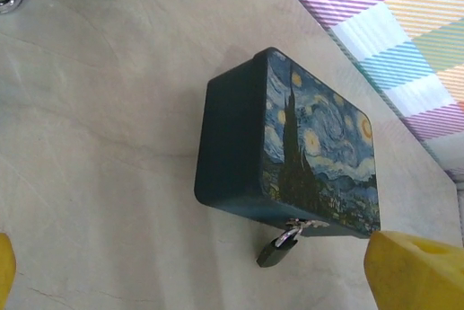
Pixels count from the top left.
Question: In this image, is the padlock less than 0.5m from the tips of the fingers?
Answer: Yes

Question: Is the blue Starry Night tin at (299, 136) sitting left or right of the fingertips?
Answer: Right

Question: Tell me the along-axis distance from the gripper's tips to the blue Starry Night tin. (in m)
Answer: 0.181m

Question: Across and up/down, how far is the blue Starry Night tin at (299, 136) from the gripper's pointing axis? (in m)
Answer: Right 0.091m; down 0.065m

